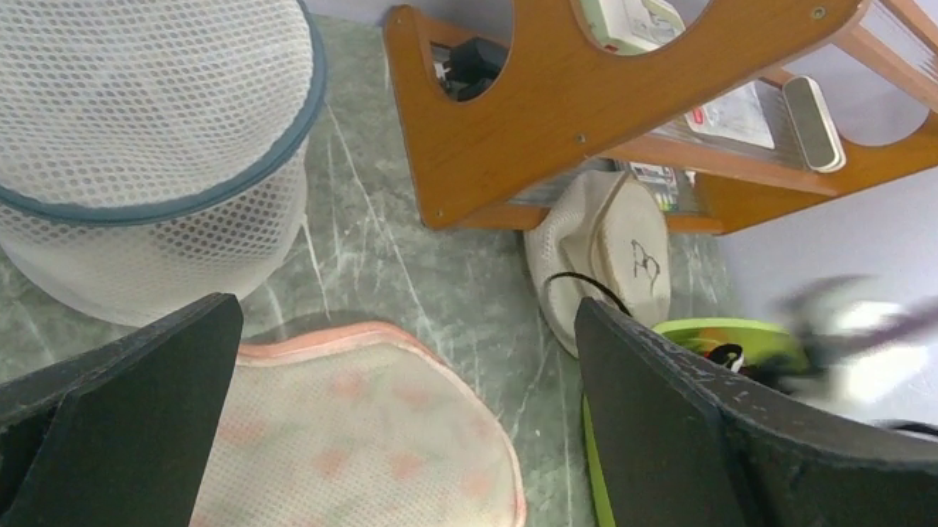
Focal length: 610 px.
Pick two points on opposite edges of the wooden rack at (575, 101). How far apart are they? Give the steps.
True span ≈ 41.8 cm
Edge pixels: (407, 143), (922, 12)
Apparent span = √((922 - 407)² + (143 - 12)²) = 531 px
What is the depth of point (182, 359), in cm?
11.5
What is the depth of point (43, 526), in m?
0.07
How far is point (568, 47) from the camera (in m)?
0.37
